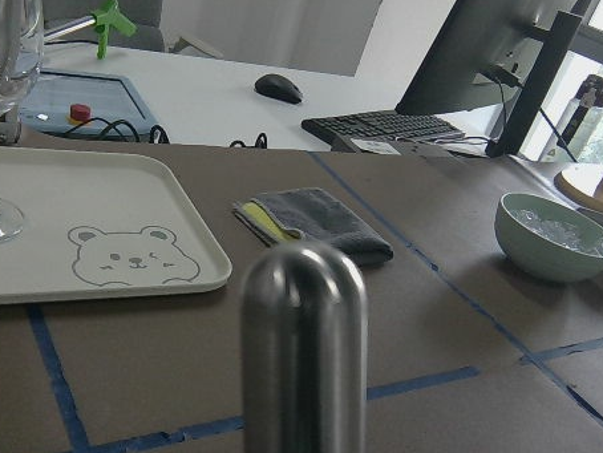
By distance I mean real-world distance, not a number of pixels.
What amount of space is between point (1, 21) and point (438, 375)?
40.2 centimetres

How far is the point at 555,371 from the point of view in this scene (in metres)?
0.545

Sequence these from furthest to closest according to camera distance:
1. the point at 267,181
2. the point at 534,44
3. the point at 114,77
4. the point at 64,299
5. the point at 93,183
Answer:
the point at 534,44 → the point at 114,77 → the point at 267,181 → the point at 93,183 → the point at 64,299

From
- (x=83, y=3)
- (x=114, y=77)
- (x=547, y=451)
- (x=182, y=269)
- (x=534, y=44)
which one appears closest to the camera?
(x=547, y=451)

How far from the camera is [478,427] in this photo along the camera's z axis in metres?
0.447

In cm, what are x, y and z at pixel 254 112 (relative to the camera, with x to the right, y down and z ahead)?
(-9.5, -22.7, 123.9)

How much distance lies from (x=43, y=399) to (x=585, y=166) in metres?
1.075

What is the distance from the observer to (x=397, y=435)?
41.4 centimetres

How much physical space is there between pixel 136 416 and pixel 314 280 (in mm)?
304

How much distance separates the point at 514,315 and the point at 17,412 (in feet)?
1.503

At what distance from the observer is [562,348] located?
58.2 cm

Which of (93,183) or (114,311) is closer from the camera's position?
(114,311)

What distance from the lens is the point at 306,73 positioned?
1607 mm

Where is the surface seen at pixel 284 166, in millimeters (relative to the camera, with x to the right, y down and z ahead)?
(-21, -73, 758)

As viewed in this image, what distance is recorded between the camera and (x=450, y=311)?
578 mm

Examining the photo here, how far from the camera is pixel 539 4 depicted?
3.677ft

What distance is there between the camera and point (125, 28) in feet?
4.144

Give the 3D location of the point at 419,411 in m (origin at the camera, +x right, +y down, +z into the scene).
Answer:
(0.084, 0.132, 0.443)

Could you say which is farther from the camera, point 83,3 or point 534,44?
point 83,3

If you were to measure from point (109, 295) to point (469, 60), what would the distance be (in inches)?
31.32

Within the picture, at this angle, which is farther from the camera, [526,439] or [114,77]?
[114,77]

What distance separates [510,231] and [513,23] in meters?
0.543

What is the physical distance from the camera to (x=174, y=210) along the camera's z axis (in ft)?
1.903
